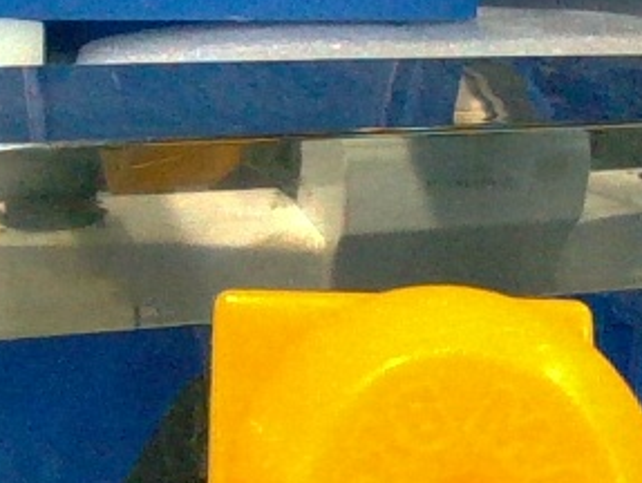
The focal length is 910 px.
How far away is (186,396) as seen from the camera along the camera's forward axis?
82 mm

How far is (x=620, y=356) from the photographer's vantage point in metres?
0.667

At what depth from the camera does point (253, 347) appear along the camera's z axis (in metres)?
0.076

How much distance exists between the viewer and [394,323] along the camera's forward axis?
6.7cm

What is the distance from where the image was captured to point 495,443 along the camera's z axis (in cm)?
6.4

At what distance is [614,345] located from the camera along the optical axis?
66.9 centimetres

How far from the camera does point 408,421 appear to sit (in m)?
0.063

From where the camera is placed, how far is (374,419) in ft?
0.206

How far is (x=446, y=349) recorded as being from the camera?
2.53 inches

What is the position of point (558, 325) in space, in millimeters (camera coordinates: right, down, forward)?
(19, 7, 73)

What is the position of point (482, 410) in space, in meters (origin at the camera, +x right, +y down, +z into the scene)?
(0.011, 0.012, 0.064)

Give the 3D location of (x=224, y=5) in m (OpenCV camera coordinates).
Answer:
(-0.024, -0.059, 0.223)
